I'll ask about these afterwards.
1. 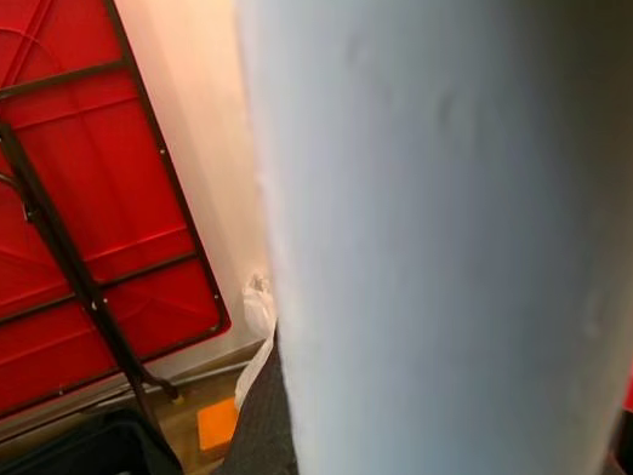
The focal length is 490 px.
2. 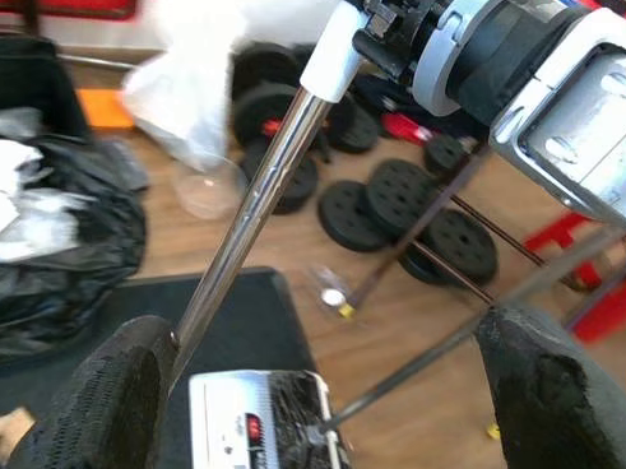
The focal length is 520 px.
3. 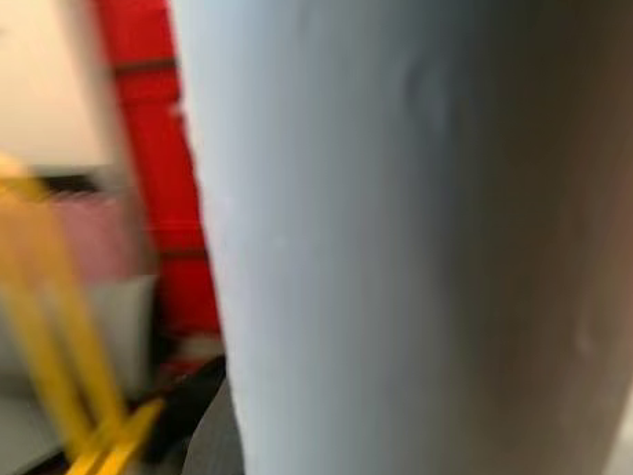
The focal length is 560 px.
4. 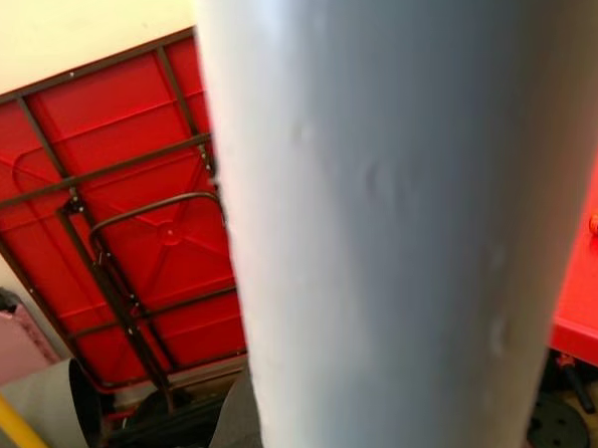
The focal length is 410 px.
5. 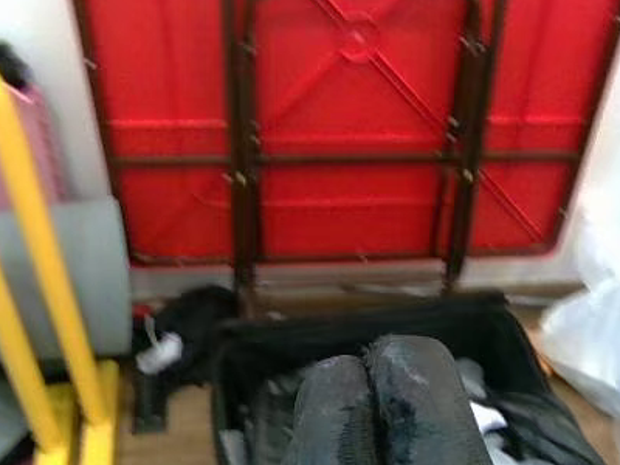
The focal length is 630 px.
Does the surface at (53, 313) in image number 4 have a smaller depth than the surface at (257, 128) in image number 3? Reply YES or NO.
NO
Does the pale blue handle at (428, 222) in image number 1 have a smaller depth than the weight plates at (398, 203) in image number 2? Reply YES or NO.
YES
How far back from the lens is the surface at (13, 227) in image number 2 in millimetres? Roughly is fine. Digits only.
714
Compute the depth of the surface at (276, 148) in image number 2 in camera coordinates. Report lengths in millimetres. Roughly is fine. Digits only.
239
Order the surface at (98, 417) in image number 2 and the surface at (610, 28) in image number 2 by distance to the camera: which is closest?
surface at (98, 417) in image number 2
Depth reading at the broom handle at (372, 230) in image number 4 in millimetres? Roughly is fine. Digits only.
45
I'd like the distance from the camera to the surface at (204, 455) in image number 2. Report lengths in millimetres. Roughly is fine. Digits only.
775
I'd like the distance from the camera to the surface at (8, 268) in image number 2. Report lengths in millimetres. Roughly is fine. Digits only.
680
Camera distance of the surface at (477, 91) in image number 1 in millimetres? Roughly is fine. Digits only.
39
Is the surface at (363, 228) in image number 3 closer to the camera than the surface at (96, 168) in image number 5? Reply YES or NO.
YES
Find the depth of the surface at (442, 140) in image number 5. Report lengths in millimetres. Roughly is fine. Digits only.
1001
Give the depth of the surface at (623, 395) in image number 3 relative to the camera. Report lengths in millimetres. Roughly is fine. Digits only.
61
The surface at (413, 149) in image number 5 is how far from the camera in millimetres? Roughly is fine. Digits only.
1008
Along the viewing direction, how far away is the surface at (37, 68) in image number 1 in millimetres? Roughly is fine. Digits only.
779
